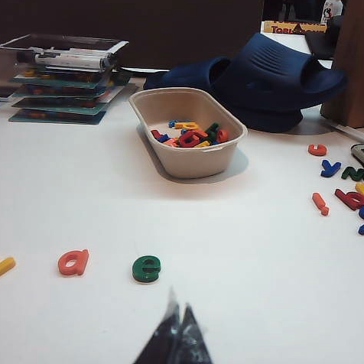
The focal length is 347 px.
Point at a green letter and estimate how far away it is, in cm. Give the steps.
Position in the image: (147, 268)
Endpoints: (132, 269), (161, 269)
Size in the image = 161 − 132 = 29 px
True size ≈ 2.3 cm
Distance = focal length × true size / size in the image = 347 × 2.3 / 29 = 27.5 cm
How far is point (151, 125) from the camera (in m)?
0.50
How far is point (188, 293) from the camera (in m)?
0.27
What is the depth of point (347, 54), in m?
0.49
